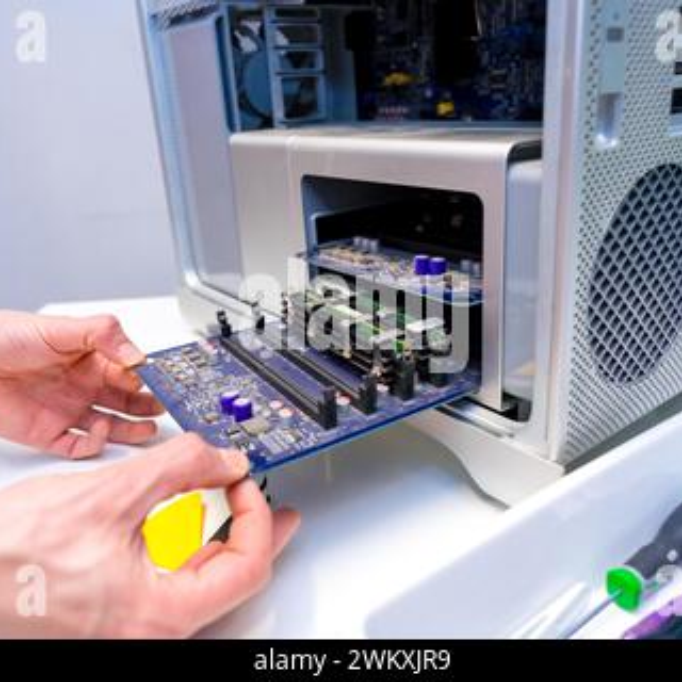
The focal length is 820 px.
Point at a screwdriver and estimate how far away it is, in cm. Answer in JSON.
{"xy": [670, 550], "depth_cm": 40.3}
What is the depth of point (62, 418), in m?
0.529
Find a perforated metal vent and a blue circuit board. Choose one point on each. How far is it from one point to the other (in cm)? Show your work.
Perforated metal vent: at (646, 273), depth ~ 44.3 cm
Blue circuit board: at (271, 408), depth ~ 43.3 cm
Gap in the image plane ~ 21.5 cm
Depth gap = 44.3 - 43.3 = 1.0 cm
Distance = sqrt(gap in the image plane**2 + depth gap**2) = sqrt(21.5**2 + 1.0**2) = 21.5 cm
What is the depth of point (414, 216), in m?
0.592
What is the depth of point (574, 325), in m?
0.406
